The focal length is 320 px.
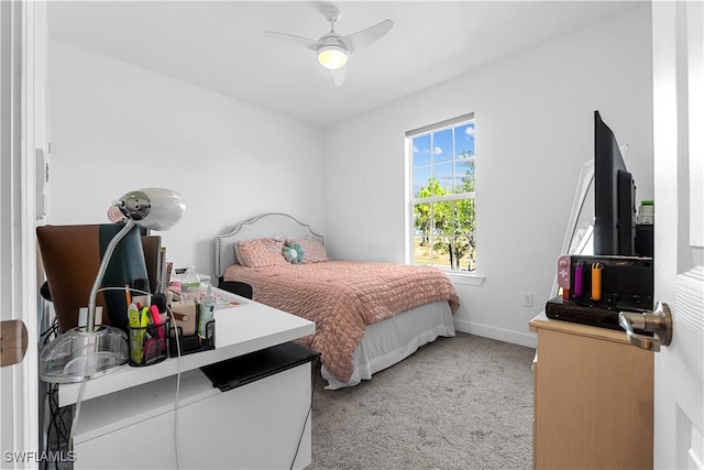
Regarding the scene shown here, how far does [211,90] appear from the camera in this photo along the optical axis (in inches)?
143

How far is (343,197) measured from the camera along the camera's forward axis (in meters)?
4.51

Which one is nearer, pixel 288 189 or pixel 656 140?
pixel 656 140

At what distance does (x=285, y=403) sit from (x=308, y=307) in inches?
47.6

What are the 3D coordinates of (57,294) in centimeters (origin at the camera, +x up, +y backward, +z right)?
(-15, -84, -77)

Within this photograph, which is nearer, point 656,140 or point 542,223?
point 656,140

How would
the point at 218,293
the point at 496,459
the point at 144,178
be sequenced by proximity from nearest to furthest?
1. the point at 496,459
2. the point at 218,293
3. the point at 144,178

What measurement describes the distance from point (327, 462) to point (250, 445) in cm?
58

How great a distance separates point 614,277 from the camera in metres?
1.11

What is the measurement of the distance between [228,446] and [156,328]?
47cm

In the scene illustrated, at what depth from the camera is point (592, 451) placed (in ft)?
3.30

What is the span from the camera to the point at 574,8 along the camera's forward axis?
2.32 meters

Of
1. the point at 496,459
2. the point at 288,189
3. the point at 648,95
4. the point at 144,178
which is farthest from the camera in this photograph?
the point at 288,189

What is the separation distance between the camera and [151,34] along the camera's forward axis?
2609 millimetres

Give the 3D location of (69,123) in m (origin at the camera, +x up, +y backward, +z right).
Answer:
(0.95, -2.75, -2.42)

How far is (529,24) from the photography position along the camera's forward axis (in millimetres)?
2496

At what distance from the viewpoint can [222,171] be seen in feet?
12.3

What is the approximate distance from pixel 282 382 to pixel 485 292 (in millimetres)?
2532

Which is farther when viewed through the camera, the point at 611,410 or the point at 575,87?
the point at 575,87

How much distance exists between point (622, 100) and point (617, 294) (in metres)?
2.10

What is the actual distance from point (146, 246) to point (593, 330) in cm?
148

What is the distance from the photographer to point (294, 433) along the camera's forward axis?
3.93ft

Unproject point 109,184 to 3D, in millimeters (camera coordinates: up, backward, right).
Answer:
(469, -2975, -2247)
